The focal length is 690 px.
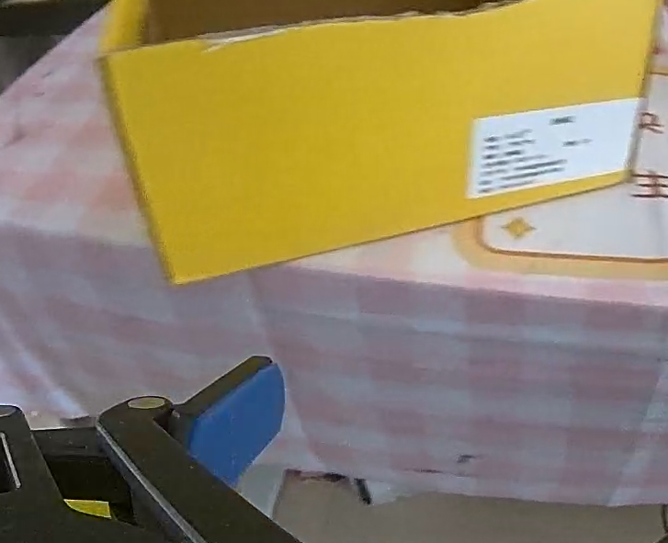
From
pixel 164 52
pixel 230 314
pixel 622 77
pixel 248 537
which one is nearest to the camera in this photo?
pixel 248 537

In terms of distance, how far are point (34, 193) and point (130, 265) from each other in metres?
0.087

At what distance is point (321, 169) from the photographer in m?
0.278

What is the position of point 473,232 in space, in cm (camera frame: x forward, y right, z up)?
(31.1, 6.4, 1.8)

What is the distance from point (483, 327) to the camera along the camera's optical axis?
0.983 feet

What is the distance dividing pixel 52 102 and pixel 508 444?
1.213 feet

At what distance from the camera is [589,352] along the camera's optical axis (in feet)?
0.957

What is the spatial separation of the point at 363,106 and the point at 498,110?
6.0 cm

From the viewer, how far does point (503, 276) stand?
29.1cm

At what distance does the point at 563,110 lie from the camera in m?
0.284

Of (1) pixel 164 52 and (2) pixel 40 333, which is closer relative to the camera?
(1) pixel 164 52

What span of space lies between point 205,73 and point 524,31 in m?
0.125

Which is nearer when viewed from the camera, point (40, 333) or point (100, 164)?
point (100, 164)

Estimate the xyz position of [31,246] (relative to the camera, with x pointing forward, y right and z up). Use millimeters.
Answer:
(363, -173, 10)

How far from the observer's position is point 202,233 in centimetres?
28.9

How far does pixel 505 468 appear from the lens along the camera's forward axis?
37.8 centimetres

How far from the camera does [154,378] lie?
0.415m

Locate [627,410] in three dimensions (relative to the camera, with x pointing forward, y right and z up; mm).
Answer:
(313, 141, -72)

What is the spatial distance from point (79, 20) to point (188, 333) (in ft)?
1.268

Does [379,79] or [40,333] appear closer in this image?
[379,79]

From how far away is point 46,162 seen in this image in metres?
0.392

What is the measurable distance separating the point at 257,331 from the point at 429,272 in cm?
9.9

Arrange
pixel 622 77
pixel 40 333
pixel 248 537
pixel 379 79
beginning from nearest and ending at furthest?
1. pixel 248 537
2. pixel 379 79
3. pixel 622 77
4. pixel 40 333
